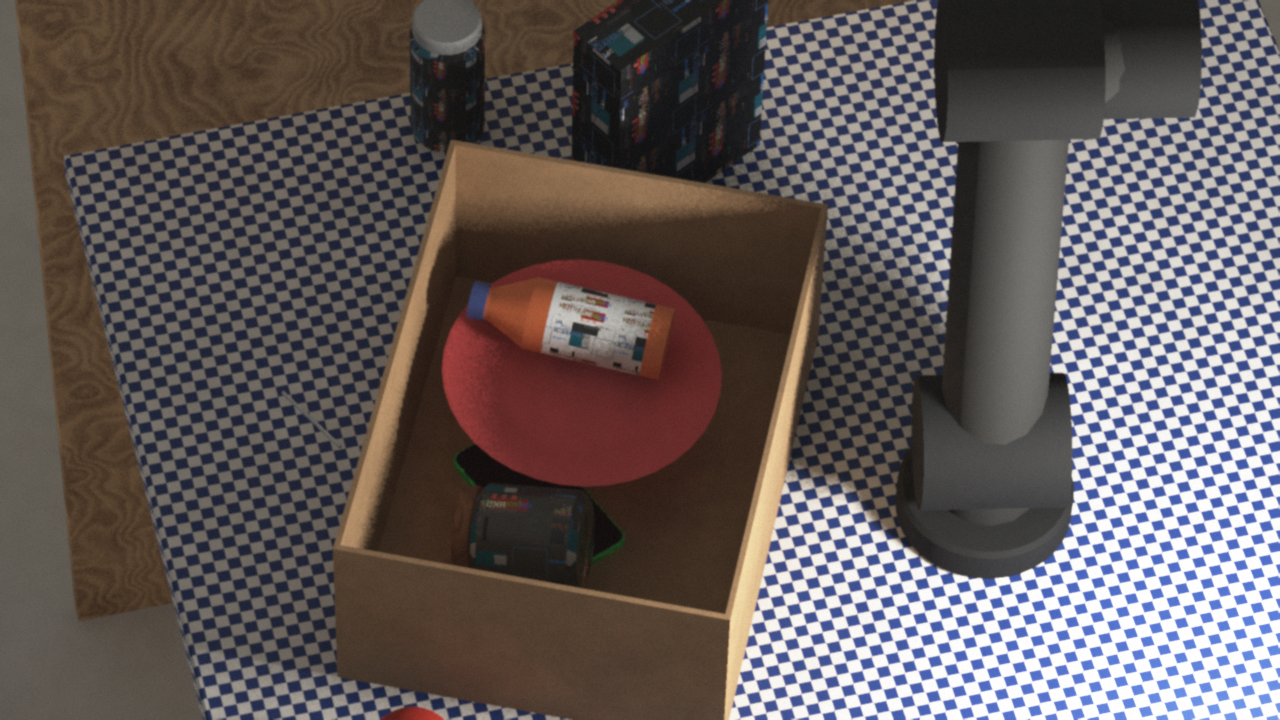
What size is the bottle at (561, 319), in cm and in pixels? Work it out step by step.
Physical size: about 15.8 cm
Endpoints: (470, 299), (668, 344)
Size in the image = sqrt((668 - 470)^2 + (344 - 299)^2) = 203 px
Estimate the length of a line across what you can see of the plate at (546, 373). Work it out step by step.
Physical size: about 21.7 cm
Endpoints: (442, 373), (721, 373)
Size in the image = 721 - 442 = 279 px
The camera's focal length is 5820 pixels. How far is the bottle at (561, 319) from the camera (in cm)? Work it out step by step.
Depth = focal length * physical size / size in the image = 5820 * 15.8 / 203 = 453.0 cm
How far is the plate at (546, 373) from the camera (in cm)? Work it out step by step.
Depth = focal length * physical size / size in the image = 5820 * 21.7 / 279 = 452.7 cm
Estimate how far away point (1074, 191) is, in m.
4.750
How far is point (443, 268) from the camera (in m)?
4.601
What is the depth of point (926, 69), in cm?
482.5
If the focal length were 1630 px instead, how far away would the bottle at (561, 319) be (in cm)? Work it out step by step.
Depth = focal length * physical size / size in the image = 1630 * 15.8 / 203 = 126.9 cm
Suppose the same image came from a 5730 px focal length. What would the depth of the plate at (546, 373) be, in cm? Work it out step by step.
Depth = focal length * physical size / size in the image = 5730 * 21.7 / 279 = 445.7 cm
